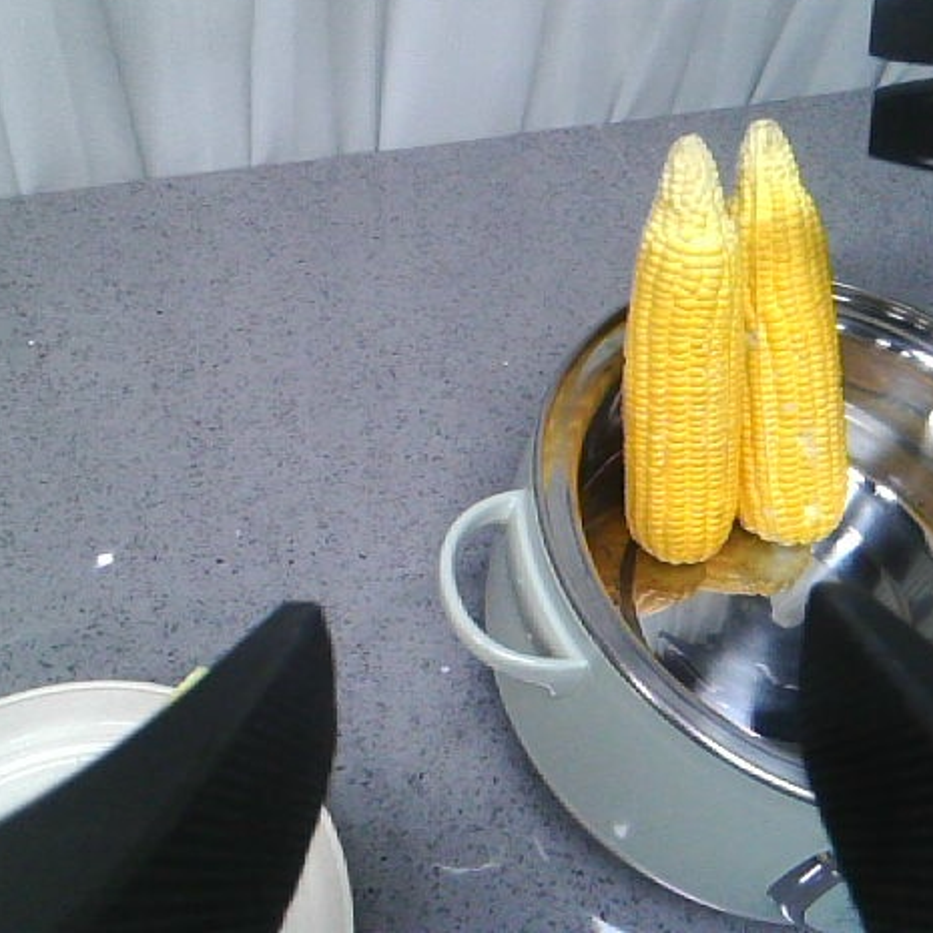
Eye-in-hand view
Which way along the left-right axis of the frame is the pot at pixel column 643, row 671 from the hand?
right
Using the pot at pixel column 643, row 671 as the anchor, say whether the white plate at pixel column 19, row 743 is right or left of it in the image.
left
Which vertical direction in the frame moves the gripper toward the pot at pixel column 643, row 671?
down
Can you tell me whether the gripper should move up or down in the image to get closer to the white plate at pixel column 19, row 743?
down
